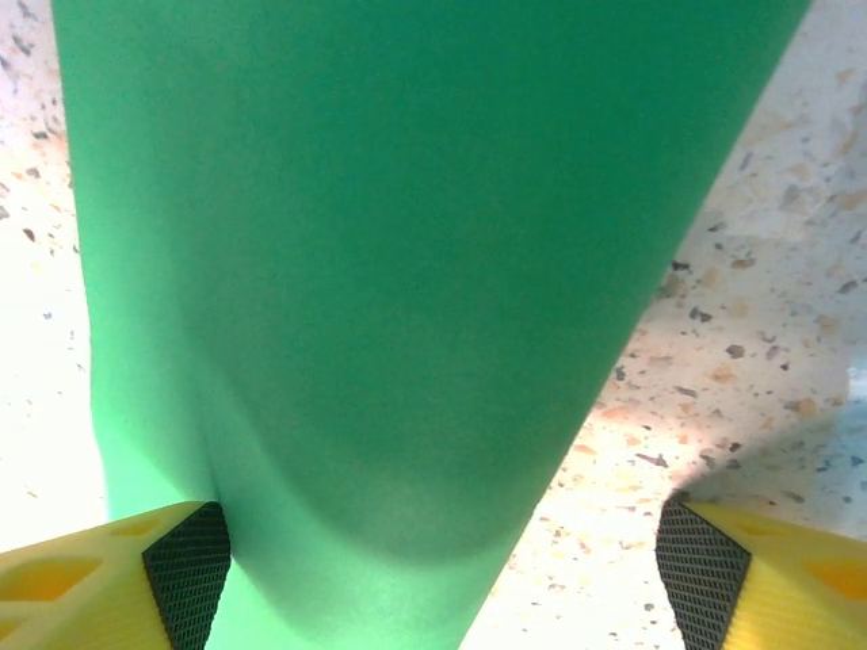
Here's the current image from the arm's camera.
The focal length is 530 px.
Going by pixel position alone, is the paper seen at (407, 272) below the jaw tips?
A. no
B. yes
A
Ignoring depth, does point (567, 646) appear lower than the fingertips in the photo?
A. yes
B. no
A
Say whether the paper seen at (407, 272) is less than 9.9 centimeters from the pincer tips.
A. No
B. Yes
B
